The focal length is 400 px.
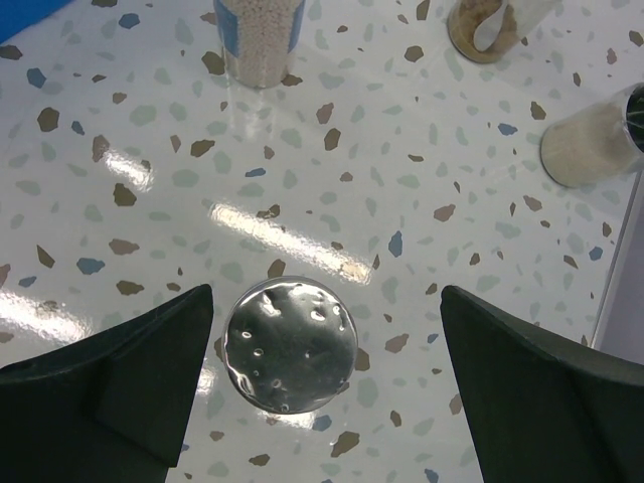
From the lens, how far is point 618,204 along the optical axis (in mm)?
382

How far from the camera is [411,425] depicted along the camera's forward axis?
12.82 inches

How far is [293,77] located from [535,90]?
0.759 ft

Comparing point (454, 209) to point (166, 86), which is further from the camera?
point (454, 209)

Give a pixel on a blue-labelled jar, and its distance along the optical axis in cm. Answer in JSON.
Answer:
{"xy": [260, 35], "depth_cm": 25.2}

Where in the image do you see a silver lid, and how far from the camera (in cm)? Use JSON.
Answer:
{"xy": [290, 344], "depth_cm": 16.4}

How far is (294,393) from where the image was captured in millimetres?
163

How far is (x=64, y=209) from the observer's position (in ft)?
0.945

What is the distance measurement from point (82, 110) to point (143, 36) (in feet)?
0.247

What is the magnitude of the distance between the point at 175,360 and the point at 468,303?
0.089 meters

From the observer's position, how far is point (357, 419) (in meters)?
0.317

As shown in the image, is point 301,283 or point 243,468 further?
point 243,468

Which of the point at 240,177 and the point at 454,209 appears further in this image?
the point at 454,209

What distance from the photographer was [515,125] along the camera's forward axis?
36.6cm

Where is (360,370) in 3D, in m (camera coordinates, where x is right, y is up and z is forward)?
(0.025, -0.100, 0.321)

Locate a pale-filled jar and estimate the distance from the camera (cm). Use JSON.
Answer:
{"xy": [594, 141], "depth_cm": 31.3}

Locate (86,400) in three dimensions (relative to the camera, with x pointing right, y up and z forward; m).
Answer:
(-0.047, -0.029, 0.075)

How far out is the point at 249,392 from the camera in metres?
0.160

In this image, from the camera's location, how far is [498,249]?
0.353m

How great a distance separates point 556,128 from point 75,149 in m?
0.401
